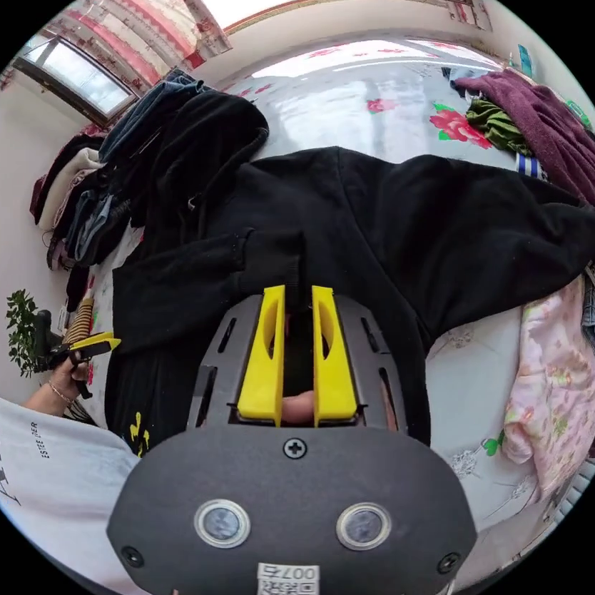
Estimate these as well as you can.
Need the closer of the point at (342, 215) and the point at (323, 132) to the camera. the point at (342, 215)
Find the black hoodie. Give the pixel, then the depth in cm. (344, 230), 19.8 cm
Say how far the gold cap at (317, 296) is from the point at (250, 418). no gold cap in this image
